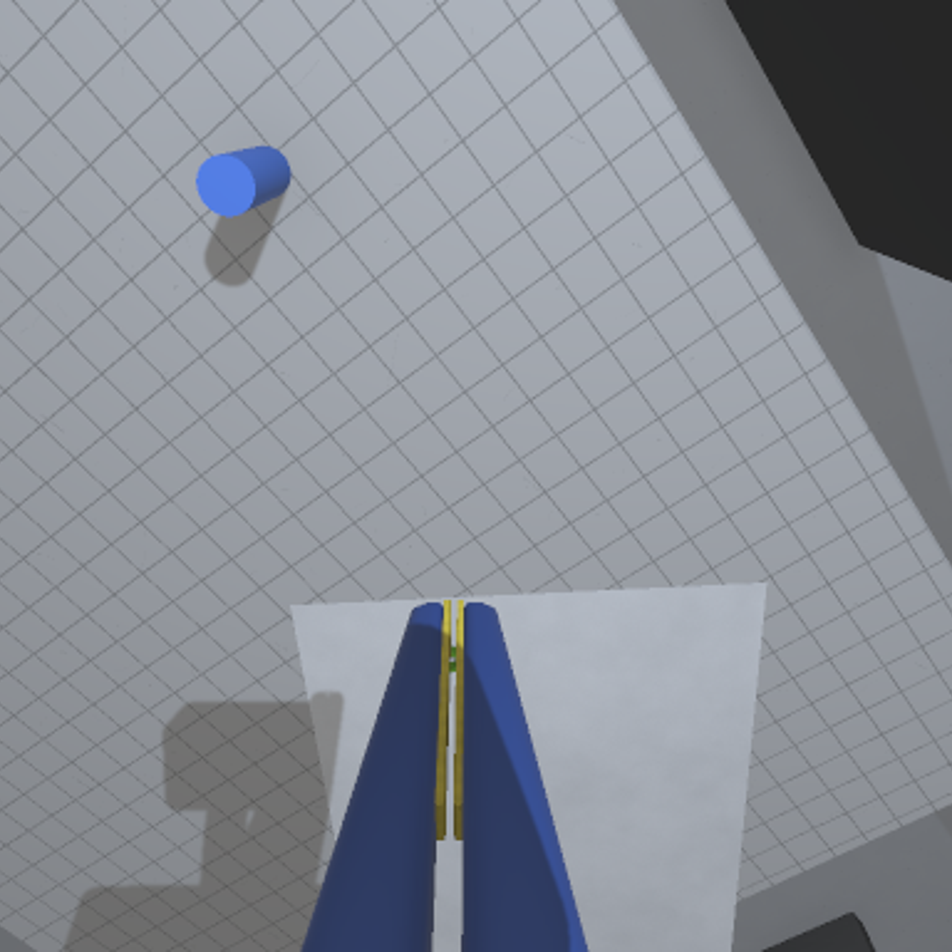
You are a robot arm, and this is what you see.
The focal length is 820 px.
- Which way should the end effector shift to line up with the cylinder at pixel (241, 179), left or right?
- Left.
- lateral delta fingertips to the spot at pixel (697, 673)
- 13.2 cm right.
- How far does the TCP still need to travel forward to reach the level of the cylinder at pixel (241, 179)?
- Around 21.4 cm.
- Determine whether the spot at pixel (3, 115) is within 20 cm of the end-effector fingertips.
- No.
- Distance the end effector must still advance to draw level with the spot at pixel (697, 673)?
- Around 26.5 cm.
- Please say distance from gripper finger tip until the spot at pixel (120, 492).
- Around 34.7 cm.
